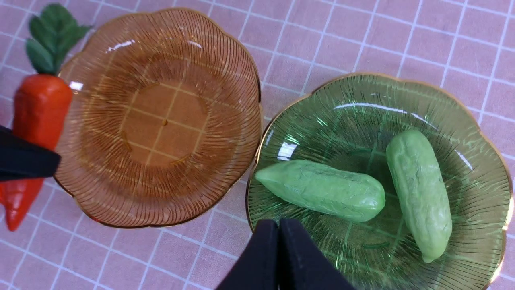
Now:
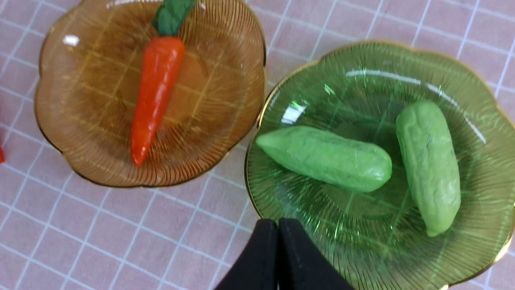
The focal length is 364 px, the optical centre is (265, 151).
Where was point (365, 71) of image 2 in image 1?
[354, 103]
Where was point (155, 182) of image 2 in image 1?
[162, 220]
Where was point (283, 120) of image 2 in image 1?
[280, 154]
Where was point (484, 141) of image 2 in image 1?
[471, 167]
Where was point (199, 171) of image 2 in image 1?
[203, 207]
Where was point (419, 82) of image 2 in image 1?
[406, 111]
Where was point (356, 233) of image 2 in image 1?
[356, 262]
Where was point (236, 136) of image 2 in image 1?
[236, 171]
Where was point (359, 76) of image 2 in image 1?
[349, 107]
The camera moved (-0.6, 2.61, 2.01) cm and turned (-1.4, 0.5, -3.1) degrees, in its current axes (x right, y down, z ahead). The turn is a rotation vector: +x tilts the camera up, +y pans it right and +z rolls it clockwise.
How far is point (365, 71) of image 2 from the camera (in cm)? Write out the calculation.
In image 1: (354, 103)
Lens distortion: small
With the camera's turn undone = (354, 103) rotated by (1.4, -0.5, 3.1) degrees = (354, 99)
Shift in y = 99 − 71 = 28 px
Pixels from centre = 99 − 151 = -52 px
Depth = (focal length × move down − pixels from centre × move ahead) / shift = (364 × 2.61 − (-52) × 2.01) / 28 = (950.04 − (-104.52)) / 28 = 1054.56 / 28 = 37.7 cm
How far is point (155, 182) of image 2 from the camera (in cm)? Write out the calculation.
In image 1: (162, 220)
Lens distortion: small
With the camera's turn undone = (162, 220) rotated by (1.4, -0.5, 3.1) degrees = (156, 205)
Shift in y = 205 − 182 = 23 px
Pixels from centre = 205 − 151 = 54 px
Depth = (focal length × move down − pixels from centre × move ahead) / shift = (364 × 2.61 − 54 × 2.01) / 23 = (950.04 − 108.54) / 23 = 841.5 / 23 = 36.6 cm
